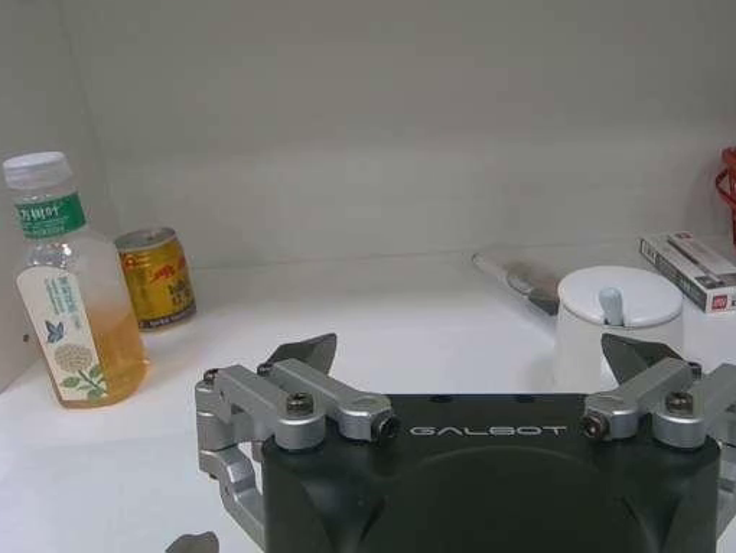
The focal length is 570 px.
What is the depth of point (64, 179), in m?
0.423
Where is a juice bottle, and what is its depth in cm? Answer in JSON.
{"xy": [62, 295], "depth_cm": 42.4}
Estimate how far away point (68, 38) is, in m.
0.611
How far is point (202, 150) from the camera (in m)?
0.661
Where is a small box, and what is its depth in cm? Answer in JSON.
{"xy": [700, 273], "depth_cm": 57.1}
